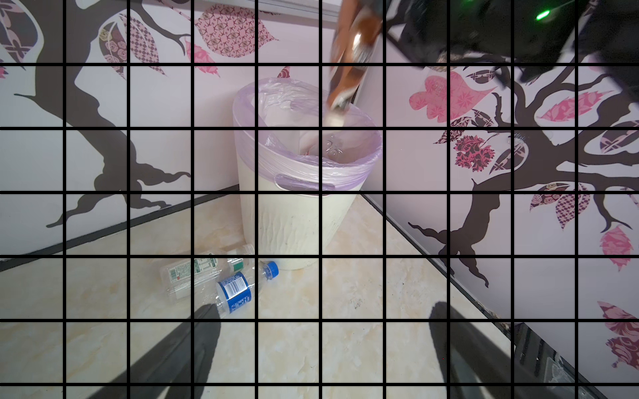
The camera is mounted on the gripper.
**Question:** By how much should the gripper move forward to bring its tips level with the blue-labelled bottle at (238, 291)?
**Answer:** 21.9 cm

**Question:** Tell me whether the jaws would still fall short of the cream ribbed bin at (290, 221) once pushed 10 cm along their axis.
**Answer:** yes

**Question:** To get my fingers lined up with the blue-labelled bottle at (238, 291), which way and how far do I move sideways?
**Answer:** left 14.8 cm

